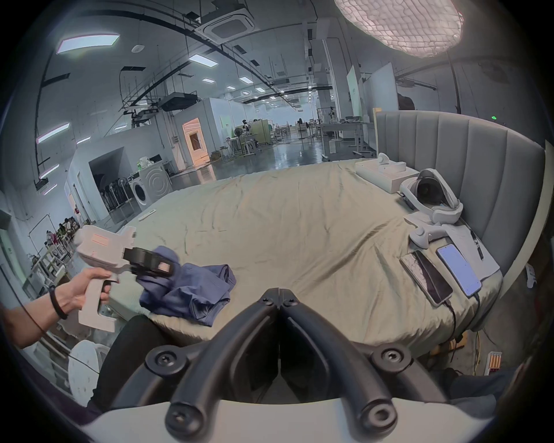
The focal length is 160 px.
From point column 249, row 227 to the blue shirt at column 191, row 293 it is 0.313 metres.
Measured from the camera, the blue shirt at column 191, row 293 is 0.283 metres away.
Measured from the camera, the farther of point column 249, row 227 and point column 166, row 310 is point column 249, row 227.
